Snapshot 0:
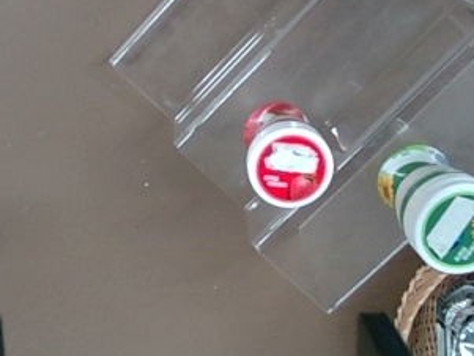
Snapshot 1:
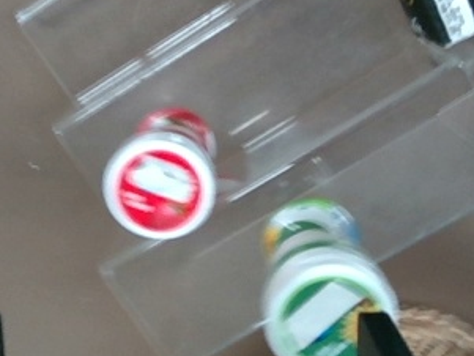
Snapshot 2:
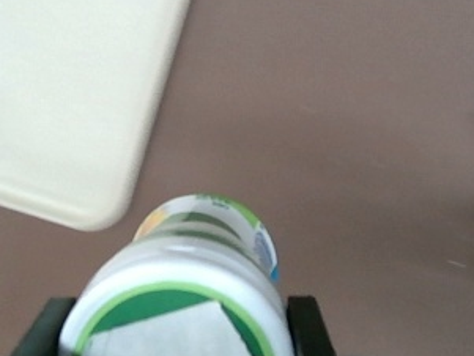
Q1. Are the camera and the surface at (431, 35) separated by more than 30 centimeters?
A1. yes

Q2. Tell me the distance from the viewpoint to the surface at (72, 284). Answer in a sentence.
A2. The camera sees the surface at (72, 284) at a depth of 50.5 centimeters.

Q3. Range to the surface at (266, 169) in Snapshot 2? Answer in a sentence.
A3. The distance between the lens and the surface at (266, 169) in Snapshot 2 is 47.1 centimeters.

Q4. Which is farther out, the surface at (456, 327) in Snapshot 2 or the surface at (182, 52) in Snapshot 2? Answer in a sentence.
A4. Out of the surface at (456, 327) in Snapshot 2 and the surface at (182, 52) in Snapshot 2, the one further from the camera is the surface at (456, 327) in Snapshot 2.

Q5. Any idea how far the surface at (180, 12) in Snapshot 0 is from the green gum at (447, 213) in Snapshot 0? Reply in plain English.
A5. Straight-line distance, the surface at (180, 12) in Snapshot 0 to the green gum at (447, 213) in Snapshot 0: 29.3 centimeters.

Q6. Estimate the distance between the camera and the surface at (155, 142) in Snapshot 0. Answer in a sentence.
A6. The surface at (155, 142) in Snapshot 0 lies at roughly 55.7 centimeters from the camera.

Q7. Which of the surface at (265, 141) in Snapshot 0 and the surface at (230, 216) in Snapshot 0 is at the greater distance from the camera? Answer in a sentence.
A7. As for the surface at (265, 141) in Snapshot 0 and the surface at (230, 216) in Snapshot 0, the farther away is the surface at (230, 216) in Snapshot 0.

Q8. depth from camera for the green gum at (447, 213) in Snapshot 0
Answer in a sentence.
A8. Relative to the camera, the green gum at (447, 213) in Snapshot 0 sits at a depth of 33.8 centimeters.

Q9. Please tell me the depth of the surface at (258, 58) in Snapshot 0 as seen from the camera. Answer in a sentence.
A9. The depth of the surface at (258, 58) in Snapshot 0 is 45.7 centimeters.

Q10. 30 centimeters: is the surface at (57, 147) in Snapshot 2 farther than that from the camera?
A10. yes

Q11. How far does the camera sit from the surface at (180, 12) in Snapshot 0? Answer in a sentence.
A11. Along the camera's viewing axis, the surface at (180, 12) in Snapshot 0 is 51.7 centimeters out.

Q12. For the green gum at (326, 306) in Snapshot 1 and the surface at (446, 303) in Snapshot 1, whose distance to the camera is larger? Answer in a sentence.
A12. Out of the green gum at (326, 306) in Snapshot 1 and the surface at (446, 303) in Snapshot 1, the one further from the camera is the surface at (446, 303) in Snapshot 1.

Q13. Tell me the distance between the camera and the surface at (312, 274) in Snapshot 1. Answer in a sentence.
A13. The distance from the camera to the surface at (312, 274) in Snapshot 1 comes out to 26.3 centimeters.

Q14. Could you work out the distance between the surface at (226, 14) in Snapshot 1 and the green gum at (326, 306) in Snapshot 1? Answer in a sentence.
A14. The 3D distance between the surface at (226, 14) in Snapshot 1 and the green gum at (326, 306) in Snapshot 1 comes to 25.7 centimeters.

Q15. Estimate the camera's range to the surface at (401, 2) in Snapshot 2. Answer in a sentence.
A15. Relative to the camera, the surface at (401, 2) in Snapshot 2 sits at a depth of 42.7 centimeters.

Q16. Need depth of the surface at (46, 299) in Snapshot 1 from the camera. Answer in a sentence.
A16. The distance between the lens and the surface at (46, 299) in Snapshot 1 is 52.9 centimeters.

